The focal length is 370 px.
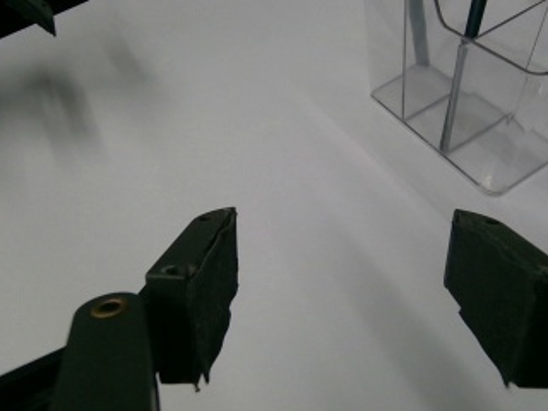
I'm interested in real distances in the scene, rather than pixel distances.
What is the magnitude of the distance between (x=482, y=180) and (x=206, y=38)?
302 mm

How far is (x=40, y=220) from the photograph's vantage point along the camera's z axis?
0.968 ft

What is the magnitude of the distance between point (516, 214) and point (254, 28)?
0.297 m

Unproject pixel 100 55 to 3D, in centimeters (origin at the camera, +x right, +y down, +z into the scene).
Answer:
(-18.6, -16.1, 41.5)

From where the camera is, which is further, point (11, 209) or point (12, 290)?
point (11, 209)

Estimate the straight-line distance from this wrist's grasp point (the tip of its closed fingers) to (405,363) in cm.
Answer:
10.2

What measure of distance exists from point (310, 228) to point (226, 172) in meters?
0.081

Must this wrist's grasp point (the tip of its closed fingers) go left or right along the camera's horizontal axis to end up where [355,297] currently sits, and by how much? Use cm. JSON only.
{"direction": "right", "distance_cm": 2.5}

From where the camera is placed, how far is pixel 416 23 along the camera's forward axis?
7.37 inches

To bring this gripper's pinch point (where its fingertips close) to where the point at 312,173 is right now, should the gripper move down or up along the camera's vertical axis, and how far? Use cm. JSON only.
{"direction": "up", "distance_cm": 3.0}

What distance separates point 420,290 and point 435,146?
9.7 centimetres

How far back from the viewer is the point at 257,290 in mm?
214

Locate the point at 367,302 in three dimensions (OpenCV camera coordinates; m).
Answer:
(0.050, 0.051, 0.193)

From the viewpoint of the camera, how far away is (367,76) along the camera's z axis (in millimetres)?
292

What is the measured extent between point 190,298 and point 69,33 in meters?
0.507

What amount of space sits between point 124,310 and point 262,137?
22.7 cm

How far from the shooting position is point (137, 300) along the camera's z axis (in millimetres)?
69

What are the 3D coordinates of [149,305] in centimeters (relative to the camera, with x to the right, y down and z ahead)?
(-2.2, 1.8, 7.0)

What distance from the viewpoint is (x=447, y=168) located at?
0.743 ft

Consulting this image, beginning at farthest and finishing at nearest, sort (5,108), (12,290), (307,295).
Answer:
(5,108) → (12,290) → (307,295)

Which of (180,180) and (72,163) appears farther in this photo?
(72,163)

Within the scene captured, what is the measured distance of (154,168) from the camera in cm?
29.4

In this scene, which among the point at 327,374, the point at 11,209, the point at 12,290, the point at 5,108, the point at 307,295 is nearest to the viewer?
the point at 327,374

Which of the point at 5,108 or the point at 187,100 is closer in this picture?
the point at 187,100

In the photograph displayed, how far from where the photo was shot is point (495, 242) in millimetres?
76

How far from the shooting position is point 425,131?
0.233 m

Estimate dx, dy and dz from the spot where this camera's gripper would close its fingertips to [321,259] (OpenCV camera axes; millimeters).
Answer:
(9, 23, 103)
